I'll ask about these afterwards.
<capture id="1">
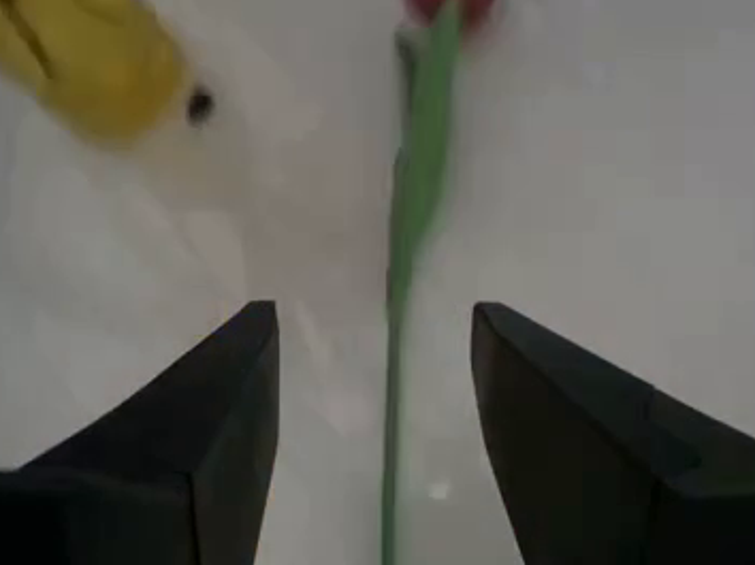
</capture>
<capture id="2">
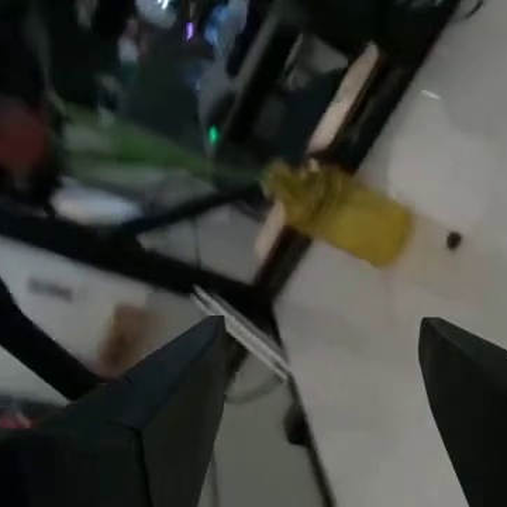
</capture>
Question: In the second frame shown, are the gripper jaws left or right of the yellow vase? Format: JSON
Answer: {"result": "left"}

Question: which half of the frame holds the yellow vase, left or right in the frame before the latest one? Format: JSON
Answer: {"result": "left"}

